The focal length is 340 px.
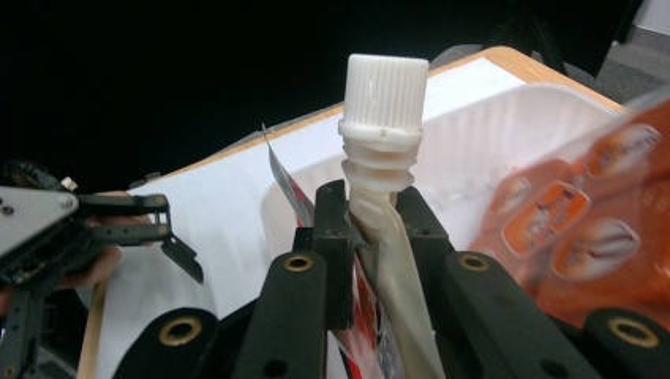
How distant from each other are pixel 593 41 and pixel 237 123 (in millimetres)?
1165

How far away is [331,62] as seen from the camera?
44.97 inches

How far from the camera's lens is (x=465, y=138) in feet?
0.889

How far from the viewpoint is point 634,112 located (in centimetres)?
19.5

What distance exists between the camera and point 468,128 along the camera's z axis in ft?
0.870

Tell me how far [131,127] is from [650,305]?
1.067 meters

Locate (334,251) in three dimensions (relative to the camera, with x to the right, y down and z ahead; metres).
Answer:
(0.000, 0.014, 0.079)

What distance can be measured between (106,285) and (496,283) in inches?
14.72

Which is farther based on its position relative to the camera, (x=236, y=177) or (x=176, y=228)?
(x=236, y=177)

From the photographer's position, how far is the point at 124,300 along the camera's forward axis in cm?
31.4

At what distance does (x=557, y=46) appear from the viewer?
1.196 m

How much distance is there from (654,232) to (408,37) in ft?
4.213

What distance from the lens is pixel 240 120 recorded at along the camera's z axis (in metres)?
1.085

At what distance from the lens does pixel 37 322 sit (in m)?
0.210

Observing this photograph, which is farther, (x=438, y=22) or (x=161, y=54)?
(x=438, y=22)

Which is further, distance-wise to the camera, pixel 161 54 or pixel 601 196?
pixel 161 54

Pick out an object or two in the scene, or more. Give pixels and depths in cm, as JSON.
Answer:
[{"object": "tub", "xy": [508, 128], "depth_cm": 27.8}, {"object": "red packet", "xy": [587, 229], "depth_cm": 16.4}]

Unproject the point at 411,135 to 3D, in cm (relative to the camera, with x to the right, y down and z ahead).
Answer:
(1.8, -1.3, 8.0)
